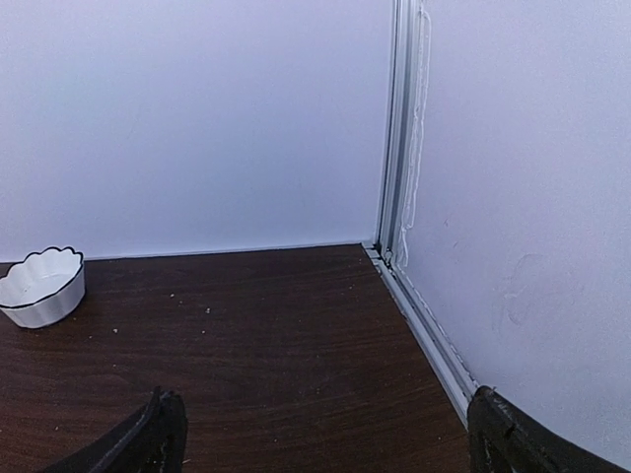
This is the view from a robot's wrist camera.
How do point (293, 442) and point (482, 41) compare, which is closer to the camera?
A) point (482, 41) B) point (293, 442)
B) point (293, 442)
Verify: point (363, 432) has smaller depth from the camera than point (411, 228).
A) No B) Yes
B) Yes
Could you check if point (88, 425) is closer to the camera than 500 millimeters?
A) No B) Yes
B) Yes
For this image, is point (55, 61) less than 780 millimeters away from the camera?
A) Yes B) No
A) Yes
Estimate how far from the lens point (120, 402) is.
A) 797 millimeters B) 130 millimeters C) 436 millimeters D) 238 millimeters
D) 238 millimeters
